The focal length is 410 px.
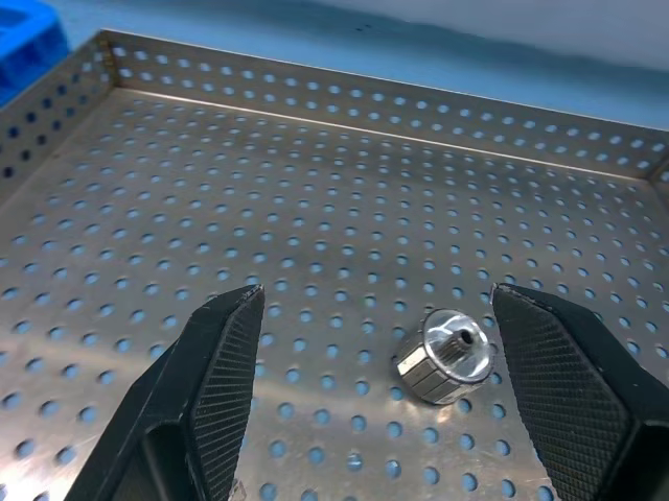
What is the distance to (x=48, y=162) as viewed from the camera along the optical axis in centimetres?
25.7

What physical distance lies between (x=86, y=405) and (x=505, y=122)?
0.323 metres

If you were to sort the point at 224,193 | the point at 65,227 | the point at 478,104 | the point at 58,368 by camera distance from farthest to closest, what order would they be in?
the point at 478,104
the point at 224,193
the point at 65,227
the point at 58,368

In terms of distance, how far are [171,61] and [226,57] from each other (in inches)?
1.68

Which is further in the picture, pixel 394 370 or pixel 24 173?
pixel 24 173

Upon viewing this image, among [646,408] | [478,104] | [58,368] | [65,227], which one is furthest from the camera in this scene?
[478,104]

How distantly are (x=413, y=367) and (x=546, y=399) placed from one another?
11.0cm

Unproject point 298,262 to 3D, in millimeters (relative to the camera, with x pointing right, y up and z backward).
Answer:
(-17, -7, -236)

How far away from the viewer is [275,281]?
8.89 inches

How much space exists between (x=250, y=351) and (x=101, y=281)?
0.502 ft

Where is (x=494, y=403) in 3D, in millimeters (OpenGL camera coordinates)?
(80, -74, -197)

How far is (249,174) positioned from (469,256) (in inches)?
6.04

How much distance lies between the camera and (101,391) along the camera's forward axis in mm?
175

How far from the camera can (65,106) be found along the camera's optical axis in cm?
26.6

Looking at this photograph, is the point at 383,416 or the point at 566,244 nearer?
the point at 383,416

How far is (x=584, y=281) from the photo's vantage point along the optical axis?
0.857 ft

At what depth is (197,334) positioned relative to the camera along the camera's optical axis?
7.4 cm

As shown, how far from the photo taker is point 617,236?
0.966 feet

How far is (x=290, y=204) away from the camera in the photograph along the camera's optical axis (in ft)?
0.872

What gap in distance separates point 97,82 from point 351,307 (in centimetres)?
24.4

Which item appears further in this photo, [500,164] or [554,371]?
[500,164]

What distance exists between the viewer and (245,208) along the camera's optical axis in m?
0.258

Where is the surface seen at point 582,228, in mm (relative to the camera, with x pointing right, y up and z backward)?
(183, 16, -295)
